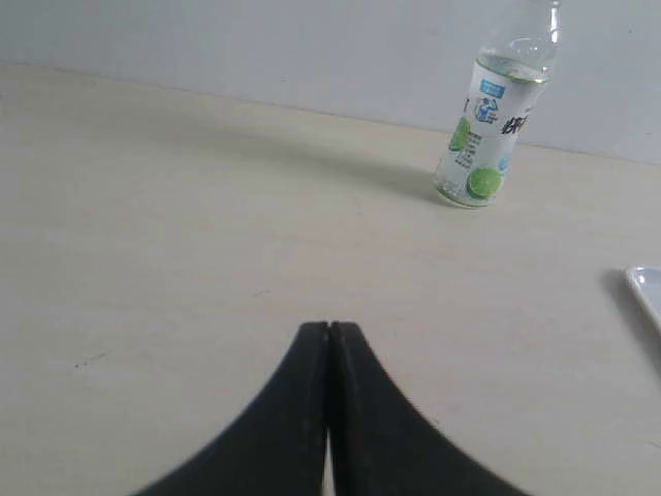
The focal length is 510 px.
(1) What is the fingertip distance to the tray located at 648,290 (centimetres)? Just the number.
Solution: 44.7
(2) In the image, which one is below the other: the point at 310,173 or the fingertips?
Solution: the fingertips
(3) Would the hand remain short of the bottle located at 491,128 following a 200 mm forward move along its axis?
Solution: yes
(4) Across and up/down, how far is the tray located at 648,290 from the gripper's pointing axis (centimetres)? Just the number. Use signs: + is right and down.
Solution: 28.5, 14.6
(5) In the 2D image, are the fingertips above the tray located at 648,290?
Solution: no
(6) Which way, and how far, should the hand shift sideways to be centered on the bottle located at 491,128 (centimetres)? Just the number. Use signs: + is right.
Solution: 15.3
